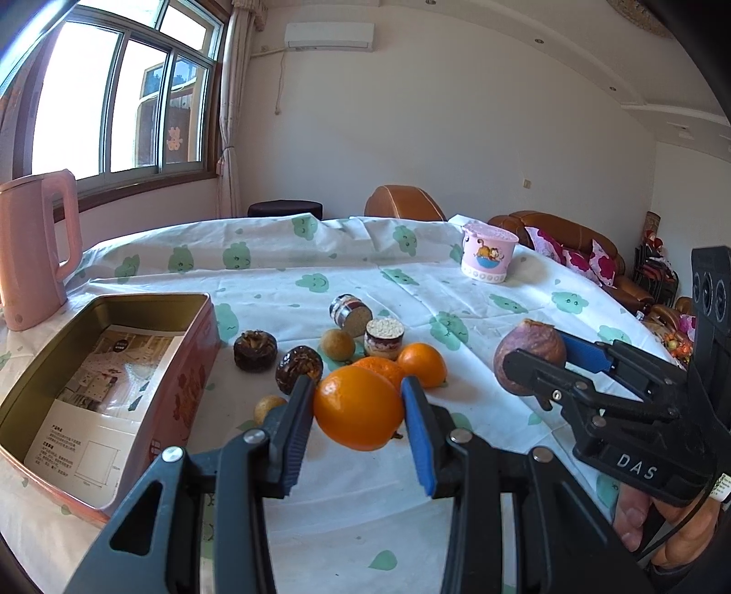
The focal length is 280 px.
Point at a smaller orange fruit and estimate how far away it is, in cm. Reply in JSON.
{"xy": [420, 359], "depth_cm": 20.3}
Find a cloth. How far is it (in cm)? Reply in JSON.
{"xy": [359, 524], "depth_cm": 11.3}
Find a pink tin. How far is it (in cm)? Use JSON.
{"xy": [488, 246], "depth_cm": 40.9}
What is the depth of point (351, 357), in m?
0.238
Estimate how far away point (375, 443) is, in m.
0.103
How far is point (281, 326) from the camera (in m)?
0.268
